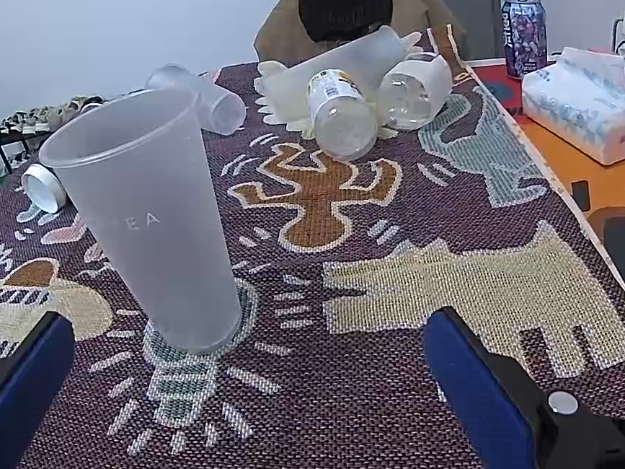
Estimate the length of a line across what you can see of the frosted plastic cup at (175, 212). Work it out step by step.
Actual size ≈ 14.9 cm
Edges: (102, 105), (239, 305)
Size in pixels = √((239 − 102)² + (305 − 105)²) = 242 px
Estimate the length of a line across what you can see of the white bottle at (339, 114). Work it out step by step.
Actual size ≈ 6.0 cm
Edges: (314, 133), (363, 98)
Size in pixels = √((363 − 314)² + (133 − 98)²) = 60 px
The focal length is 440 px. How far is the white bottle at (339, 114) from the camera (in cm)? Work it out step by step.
Distance = focal length × actual size ÷ size in pixels = 440 × 6.0 ÷ 60 = 44.0 cm
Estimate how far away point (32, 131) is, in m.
2.036
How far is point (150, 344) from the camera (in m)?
0.285
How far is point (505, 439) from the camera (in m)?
0.063
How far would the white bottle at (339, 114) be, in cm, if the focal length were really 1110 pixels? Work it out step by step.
Distance = focal length × actual size ÷ size in pixels = 1110 × 6.0 ÷ 60 = 111.0 cm
